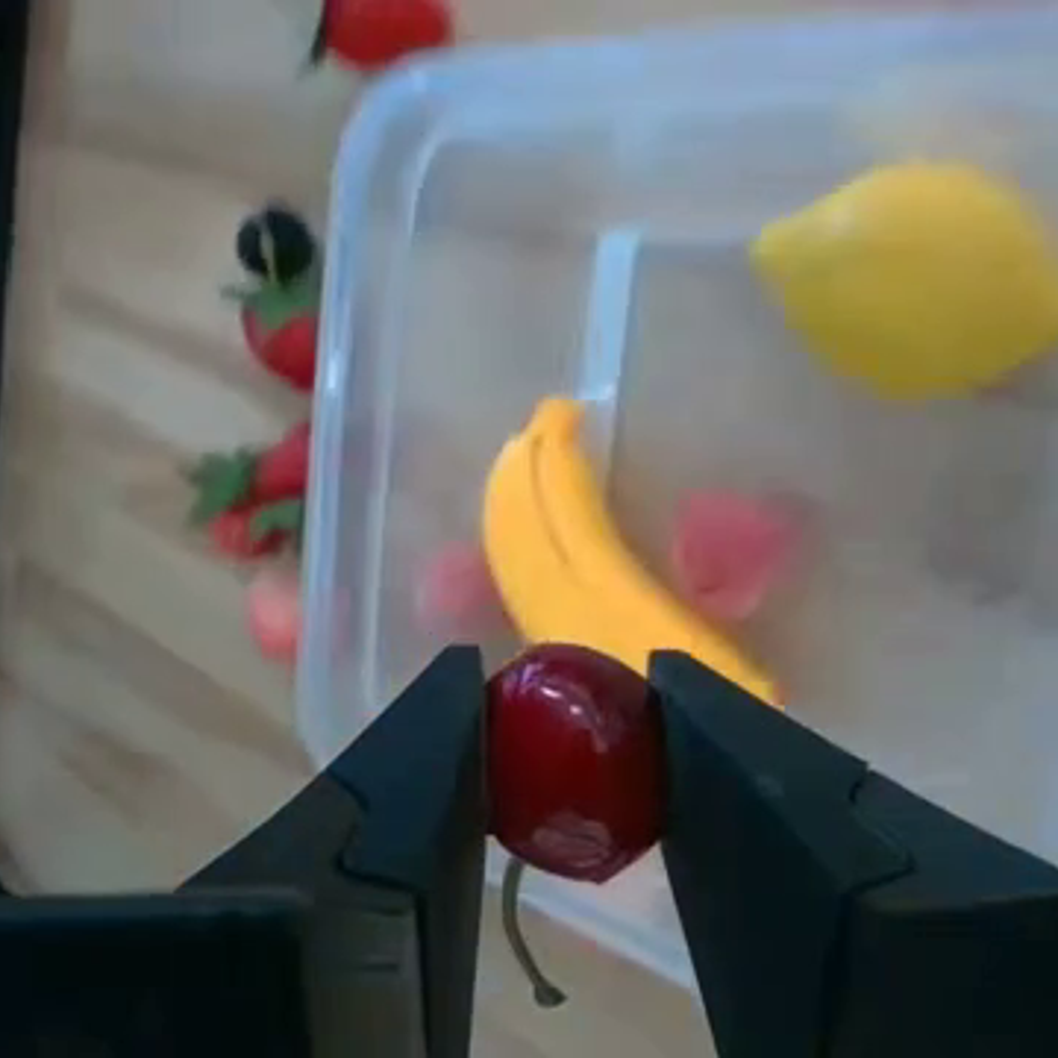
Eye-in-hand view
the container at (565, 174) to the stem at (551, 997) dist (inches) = 9.3
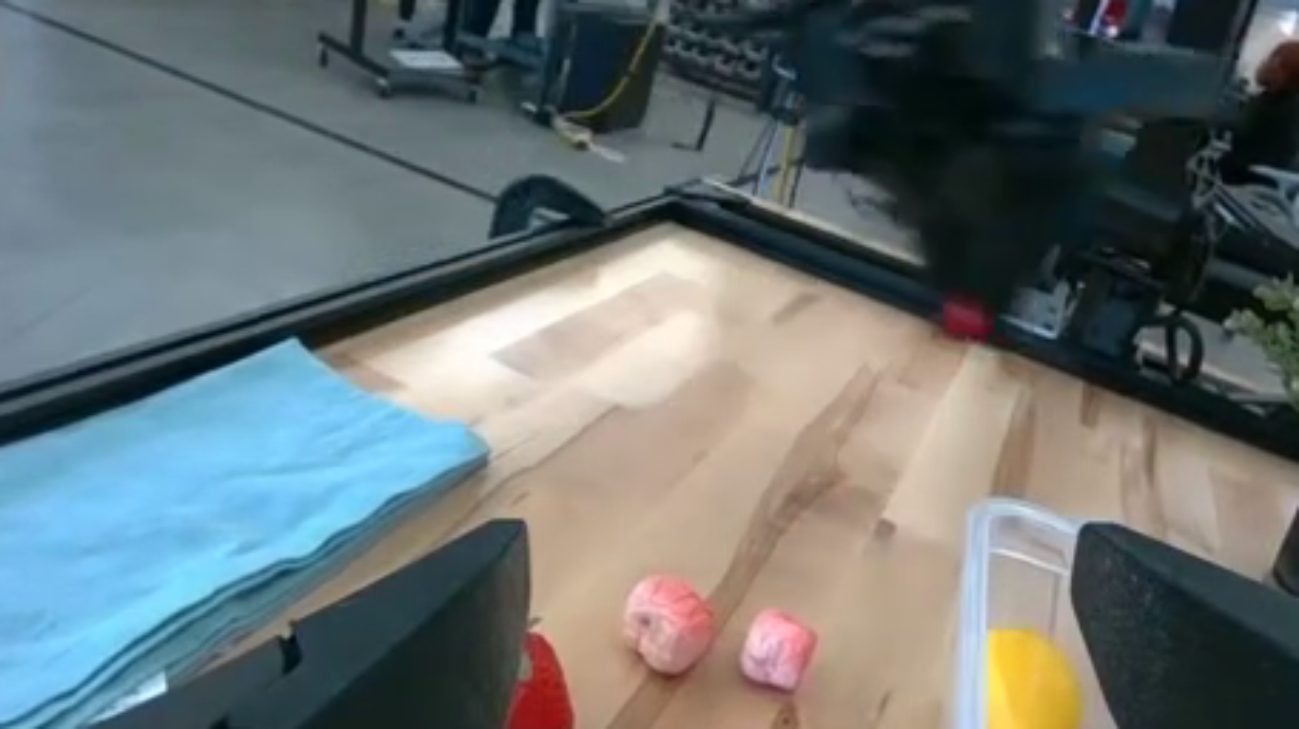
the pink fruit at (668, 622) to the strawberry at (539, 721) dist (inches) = 2.2
